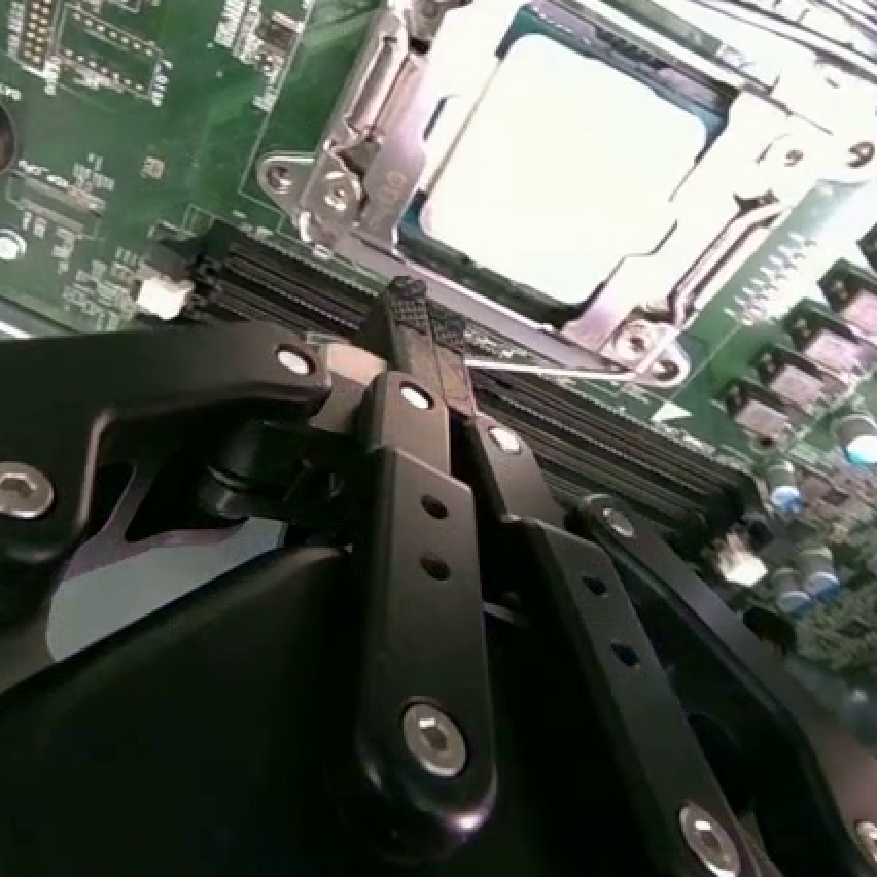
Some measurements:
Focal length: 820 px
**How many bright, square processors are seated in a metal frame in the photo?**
One

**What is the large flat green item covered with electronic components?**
It is a computer motherboard.

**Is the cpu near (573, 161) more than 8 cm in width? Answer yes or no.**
No.

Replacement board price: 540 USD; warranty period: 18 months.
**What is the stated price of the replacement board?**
The stated price of the replacement board is 540 USD.

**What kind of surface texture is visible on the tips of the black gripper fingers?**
A rough, bumpy texture

